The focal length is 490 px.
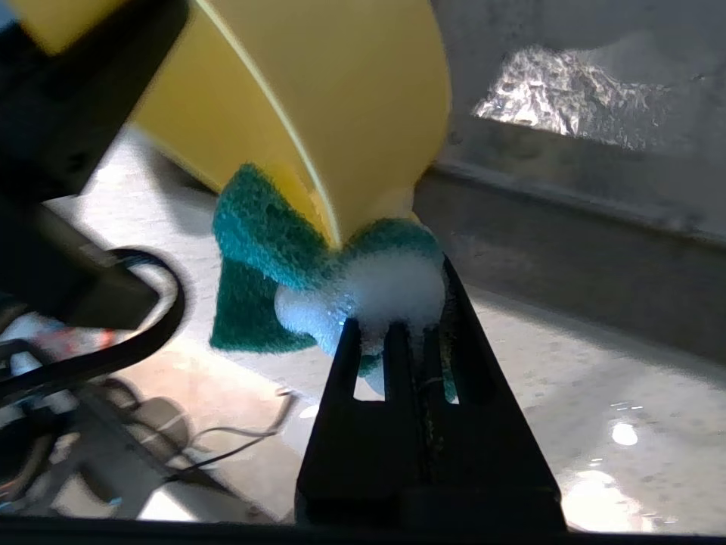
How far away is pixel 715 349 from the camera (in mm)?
218

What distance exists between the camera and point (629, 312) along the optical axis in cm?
23.8

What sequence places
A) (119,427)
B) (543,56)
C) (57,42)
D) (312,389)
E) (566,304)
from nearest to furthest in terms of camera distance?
(57,42) < (566,304) < (312,389) < (543,56) < (119,427)

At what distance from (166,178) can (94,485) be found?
306 millimetres

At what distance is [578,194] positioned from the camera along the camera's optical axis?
0.382 metres

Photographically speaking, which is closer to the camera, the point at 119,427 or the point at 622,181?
the point at 622,181

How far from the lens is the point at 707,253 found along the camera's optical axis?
338 mm

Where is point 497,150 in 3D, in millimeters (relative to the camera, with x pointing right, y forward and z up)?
(110, 402, 100)

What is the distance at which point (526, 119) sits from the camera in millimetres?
385

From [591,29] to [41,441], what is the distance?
0.562 metres

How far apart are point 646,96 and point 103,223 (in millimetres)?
392

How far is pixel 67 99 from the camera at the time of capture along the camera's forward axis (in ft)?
0.426

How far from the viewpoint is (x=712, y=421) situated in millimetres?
204

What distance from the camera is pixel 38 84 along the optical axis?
5.02 inches

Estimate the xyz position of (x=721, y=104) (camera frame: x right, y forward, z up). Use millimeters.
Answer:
(240, 328, 113)

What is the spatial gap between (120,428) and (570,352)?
15.20 inches

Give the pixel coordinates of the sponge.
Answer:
(282, 262)

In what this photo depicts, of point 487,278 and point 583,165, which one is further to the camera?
point 583,165
